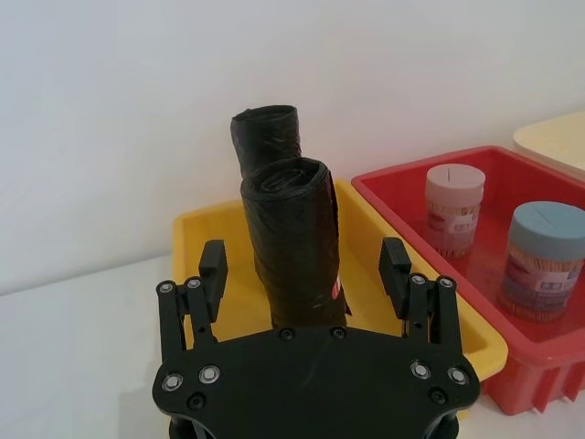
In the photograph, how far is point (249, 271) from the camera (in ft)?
1.262

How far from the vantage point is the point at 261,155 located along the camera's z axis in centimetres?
26.0

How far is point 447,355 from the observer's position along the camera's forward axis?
0.109 metres

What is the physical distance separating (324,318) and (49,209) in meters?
0.306

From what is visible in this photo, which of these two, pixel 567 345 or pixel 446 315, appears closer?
pixel 446 315

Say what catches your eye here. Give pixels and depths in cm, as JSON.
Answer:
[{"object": "matte black garbage bag roll", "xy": [292, 239], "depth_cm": 17.5}]

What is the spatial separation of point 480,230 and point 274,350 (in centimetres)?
37.1

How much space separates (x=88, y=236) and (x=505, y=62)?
52.0cm

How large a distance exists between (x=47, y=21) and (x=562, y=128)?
0.564 metres

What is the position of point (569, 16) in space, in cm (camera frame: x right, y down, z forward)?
(32.5, -23.9, 41.7)

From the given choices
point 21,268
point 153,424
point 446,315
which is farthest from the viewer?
point 21,268

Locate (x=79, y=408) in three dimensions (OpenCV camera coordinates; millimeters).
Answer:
(-164, 145, 275)

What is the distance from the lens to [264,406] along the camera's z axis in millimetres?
95

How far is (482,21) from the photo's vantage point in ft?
1.298

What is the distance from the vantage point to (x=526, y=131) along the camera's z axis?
0.439 m

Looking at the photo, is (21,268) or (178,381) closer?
(178,381)

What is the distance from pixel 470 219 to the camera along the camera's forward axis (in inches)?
13.45

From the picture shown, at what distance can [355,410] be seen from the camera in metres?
0.093
